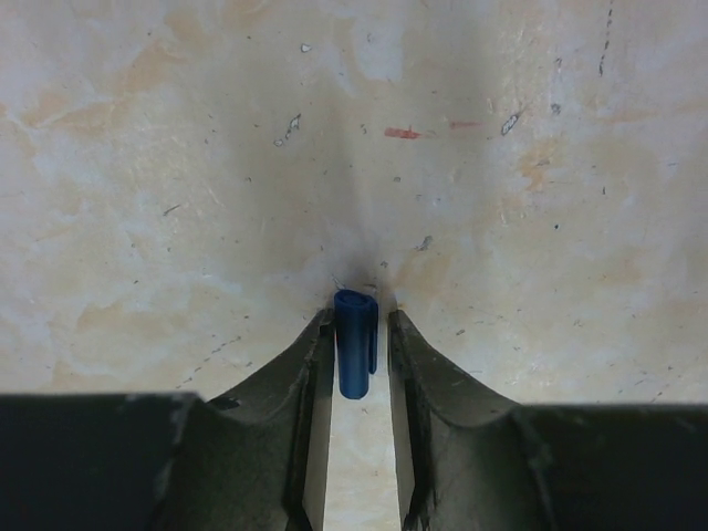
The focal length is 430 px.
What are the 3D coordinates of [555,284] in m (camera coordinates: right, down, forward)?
(0.066, 0.006, 0.144)

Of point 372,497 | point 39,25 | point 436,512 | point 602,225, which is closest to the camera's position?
point 436,512

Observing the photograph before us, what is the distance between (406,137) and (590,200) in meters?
0.060

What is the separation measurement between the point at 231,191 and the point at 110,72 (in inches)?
1.74

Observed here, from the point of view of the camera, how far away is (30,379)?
0.166 metres

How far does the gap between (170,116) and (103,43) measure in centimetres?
2.3

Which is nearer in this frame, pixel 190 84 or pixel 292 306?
pixel 190 84

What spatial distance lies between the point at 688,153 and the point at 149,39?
153 millimetres

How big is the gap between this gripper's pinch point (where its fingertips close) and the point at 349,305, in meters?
0.013

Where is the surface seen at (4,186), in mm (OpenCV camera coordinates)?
(-108, -24, 130)

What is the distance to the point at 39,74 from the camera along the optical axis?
0.379 ft

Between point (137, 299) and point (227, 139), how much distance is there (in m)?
0.066

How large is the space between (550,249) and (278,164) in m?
0.089

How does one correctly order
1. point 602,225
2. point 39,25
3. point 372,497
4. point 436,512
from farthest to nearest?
point 372,497, point 602,225, point 39,25, point 436,512

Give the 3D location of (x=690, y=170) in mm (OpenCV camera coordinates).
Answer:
(98, -28, 126)

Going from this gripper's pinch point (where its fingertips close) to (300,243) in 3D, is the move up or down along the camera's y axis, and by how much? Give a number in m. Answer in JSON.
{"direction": "up", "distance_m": 0.026}

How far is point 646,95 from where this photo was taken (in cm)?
11.7

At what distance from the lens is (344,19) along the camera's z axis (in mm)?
109

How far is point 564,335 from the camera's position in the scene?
0.505 feet

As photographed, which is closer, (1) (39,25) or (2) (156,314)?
(1) (39,25)

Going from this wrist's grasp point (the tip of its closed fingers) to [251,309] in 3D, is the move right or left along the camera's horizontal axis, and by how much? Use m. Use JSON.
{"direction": "left", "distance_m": 0.038}

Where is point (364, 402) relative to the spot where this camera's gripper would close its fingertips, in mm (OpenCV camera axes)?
(1, 34, 20)

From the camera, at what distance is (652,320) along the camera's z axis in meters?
0.151

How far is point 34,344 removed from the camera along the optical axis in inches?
6.23

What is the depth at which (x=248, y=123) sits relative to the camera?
0.121 metres

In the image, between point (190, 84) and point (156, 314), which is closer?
point (190, 84)

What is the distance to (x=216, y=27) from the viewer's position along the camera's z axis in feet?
0.362
